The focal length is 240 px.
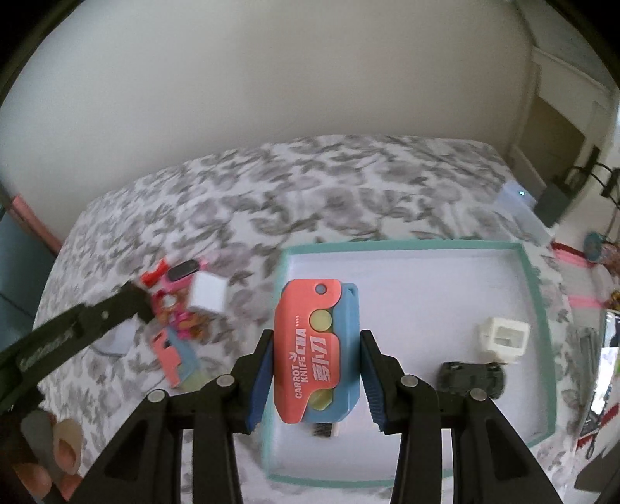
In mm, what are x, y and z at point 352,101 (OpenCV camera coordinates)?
(76, -342, 382)

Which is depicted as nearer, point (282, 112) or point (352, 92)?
point (352, 92)

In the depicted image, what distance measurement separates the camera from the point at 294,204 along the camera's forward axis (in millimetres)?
327

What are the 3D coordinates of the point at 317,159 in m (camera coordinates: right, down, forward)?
(0.006, -0.197, 0.380)

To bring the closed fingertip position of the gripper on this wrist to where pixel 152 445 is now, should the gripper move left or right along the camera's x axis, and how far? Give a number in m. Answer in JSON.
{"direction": "left", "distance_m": 0.047}

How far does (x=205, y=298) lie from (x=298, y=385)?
0.603ft

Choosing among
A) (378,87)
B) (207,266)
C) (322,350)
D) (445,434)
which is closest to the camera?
(322,350)

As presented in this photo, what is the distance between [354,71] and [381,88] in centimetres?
6.3

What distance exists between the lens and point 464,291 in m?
0.229

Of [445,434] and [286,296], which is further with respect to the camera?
[445,434]

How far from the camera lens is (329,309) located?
10.8 cm

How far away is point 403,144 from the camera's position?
0.377 m

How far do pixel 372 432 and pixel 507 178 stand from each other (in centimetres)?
46.6

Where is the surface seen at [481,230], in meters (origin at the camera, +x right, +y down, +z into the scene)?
(0.230, -0.060, 0.266)

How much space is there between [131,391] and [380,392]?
336 millimetres

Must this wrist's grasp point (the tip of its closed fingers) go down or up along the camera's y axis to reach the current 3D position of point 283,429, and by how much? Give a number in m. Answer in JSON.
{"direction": "down", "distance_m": 0.112}

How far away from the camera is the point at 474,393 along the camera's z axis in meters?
0.063

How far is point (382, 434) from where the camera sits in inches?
6.95

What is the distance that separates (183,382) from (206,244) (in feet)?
0.643

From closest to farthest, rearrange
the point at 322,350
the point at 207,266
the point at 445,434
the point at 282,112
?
the point at 322,350
the point at 445,434
the point at 207,266
the point at 282,112

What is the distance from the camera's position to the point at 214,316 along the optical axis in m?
0.265

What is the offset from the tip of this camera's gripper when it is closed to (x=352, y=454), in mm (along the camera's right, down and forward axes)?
(33, 130, 42)

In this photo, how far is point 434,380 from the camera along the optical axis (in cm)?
19.2

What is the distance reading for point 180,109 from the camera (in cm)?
38.6

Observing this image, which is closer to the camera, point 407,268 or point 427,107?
point 407,268

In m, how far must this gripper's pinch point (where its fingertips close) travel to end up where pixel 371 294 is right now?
0.132

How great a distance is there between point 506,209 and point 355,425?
369 mm
